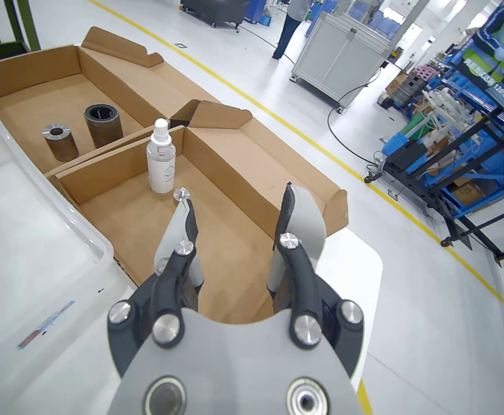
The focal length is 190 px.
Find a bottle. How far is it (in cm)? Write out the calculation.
Pixel: (161, 162)
Opposite edges: (146, 155), (175, 156)
Size in pixels = sqrt((175 - 146)**2 + (156 - 155)**2) = 29 px
Physical size ~ 4.0 cm
Depth = focal length * physical size / size in pixels = 190 * 4.0 / 29 = 26.2 cm
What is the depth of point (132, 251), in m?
0.28
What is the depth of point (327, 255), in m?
0.39
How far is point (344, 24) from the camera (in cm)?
205.3
